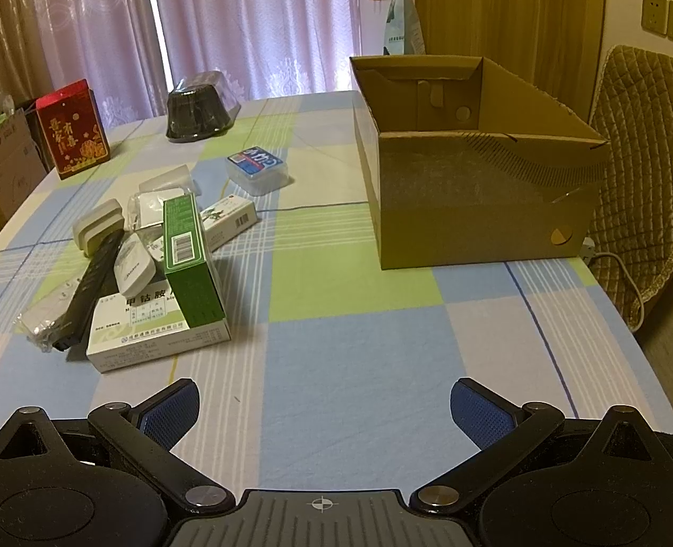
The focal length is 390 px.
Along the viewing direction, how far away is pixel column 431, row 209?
about 320 mm
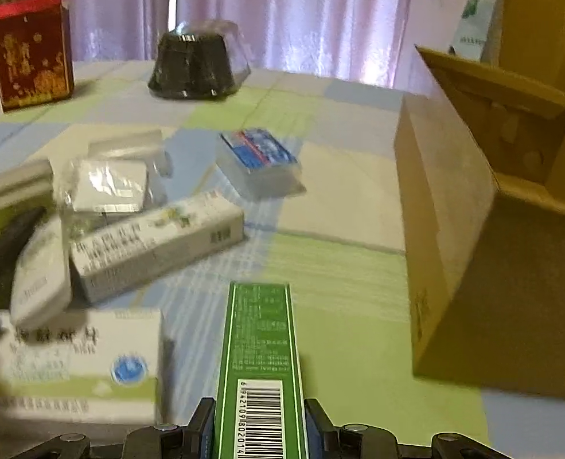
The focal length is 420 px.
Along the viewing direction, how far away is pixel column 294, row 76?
about 690 mm
